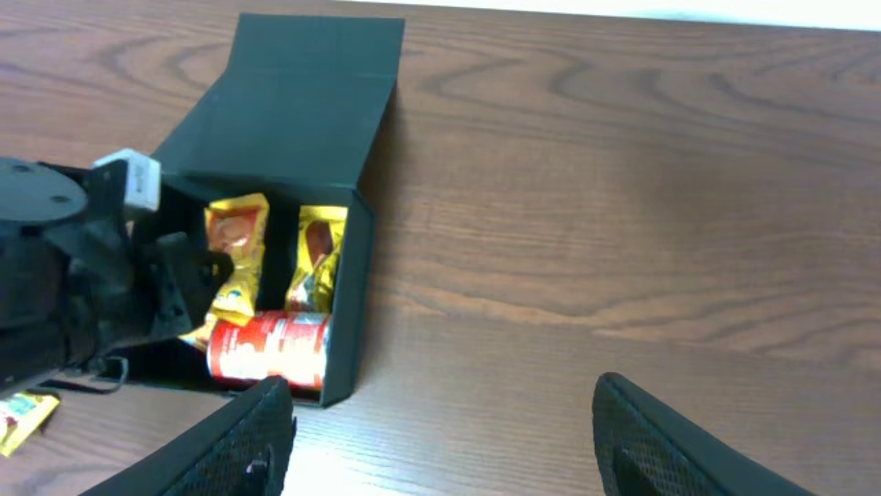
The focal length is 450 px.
<question>If I draw an arrow from the gripper to the crinkled yellow snack packet seen at (237, 215), does it point left or right?</question>
<answer>left</answer>
<question>Is 'go left' good advice for getting the gripper to the crinkled yellow snack packet seen at (237, 215), judging by the camera view?</question>
<answer>yes</answer>
